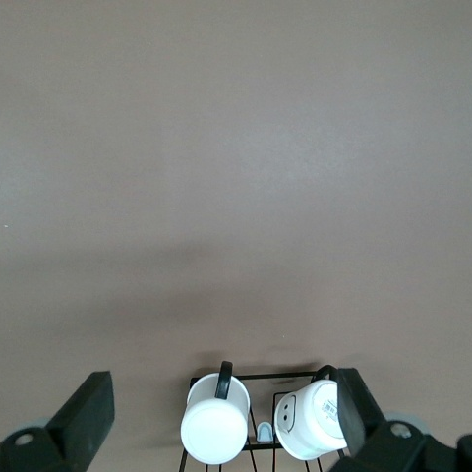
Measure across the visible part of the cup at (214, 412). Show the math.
Real size ≈ 8.1 cm
Edge pixels: (186, 410), (247, 415)
Apparent size = √((247 - 186)² + (415 - 410)²) = 61 px
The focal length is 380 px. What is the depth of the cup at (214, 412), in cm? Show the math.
Depth = focal length · real size / apparent size = 380 · 8.1 / 61 = 50.5 cm
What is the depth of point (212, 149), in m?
0.592
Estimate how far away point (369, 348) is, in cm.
63.9
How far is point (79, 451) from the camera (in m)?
0.119
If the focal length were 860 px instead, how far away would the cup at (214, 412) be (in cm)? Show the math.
Depth = focal length · real size / apparent size = 860 · 8.1 / 61 = 114.2 cm
